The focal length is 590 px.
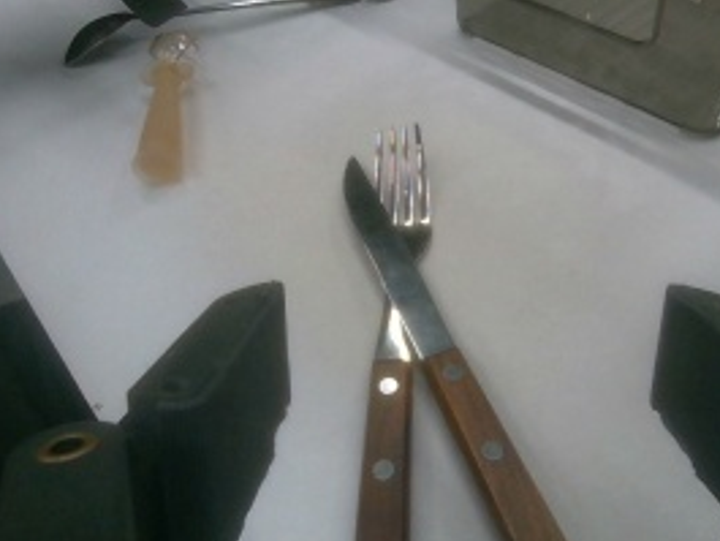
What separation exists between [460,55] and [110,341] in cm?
21.2

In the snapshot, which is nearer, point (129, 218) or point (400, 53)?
point (129, 218)

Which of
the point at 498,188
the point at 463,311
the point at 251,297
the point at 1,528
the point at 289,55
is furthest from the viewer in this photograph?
the point at 289,55

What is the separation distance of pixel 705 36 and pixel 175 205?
0.735 feet

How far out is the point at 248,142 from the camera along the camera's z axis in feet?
0.946

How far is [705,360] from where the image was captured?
0.265 feet

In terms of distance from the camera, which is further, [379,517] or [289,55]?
[289,55]

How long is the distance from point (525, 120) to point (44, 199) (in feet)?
0.738

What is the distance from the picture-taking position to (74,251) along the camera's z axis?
263mm

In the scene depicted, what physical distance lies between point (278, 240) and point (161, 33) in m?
0.189

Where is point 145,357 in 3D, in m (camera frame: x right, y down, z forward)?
(-0.076, 0.031, 0.220)

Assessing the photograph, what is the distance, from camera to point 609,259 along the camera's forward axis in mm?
207

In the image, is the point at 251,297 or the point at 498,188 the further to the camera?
the point at 498,188

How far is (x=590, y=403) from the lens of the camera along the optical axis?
0.576 ft

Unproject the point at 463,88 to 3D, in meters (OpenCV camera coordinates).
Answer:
(0.051, -0.088, 0.285)

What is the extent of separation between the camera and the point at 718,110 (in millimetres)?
222

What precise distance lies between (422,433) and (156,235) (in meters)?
0.147

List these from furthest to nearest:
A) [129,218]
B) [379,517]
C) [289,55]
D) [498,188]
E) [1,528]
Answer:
[289,55] > [129,218] > [498,188] > [379,517] > [1,528]

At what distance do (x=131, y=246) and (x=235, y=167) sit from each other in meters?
0.057

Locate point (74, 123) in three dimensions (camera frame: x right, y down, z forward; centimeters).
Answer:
(-14.8, -7.7, 32.5)

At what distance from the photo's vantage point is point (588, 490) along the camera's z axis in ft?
0.525

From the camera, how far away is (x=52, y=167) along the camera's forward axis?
304 millimetres

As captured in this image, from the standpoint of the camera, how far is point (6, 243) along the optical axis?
0.274 m
